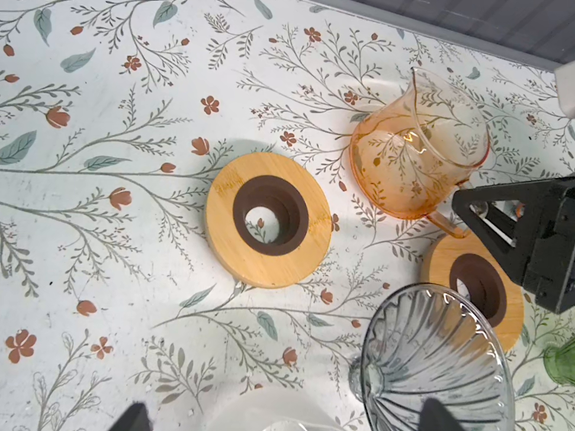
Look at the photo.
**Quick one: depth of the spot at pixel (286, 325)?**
about 30.7 cm

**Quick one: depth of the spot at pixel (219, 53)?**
about 36.2 cm

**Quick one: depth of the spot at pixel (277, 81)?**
about 37.5 cm

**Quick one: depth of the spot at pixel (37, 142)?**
about 28.2 cm

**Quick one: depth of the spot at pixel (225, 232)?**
about 28.4 cm

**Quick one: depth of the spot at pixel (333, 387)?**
about 30.5 cm

